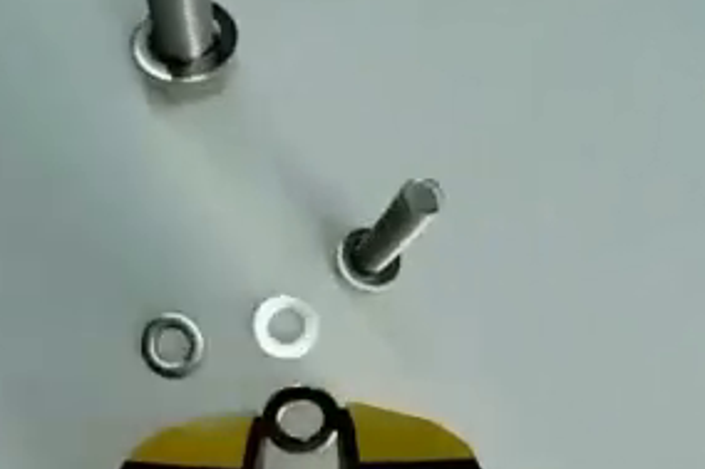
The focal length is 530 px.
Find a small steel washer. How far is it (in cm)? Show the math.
Location: (172, 366)
Endpoints: (149, 321), (195, 367)
Size in pixels = √((195 - 149)² + (367 - 321)²) = 65 px
Physical size ≈ 2.0 cm
Depth = focal length · physical size / size in pixels = 530 · 2.0 / 65 = 16.3 cm
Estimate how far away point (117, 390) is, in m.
0.145
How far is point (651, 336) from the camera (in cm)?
15.6
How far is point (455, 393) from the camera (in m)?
0.149
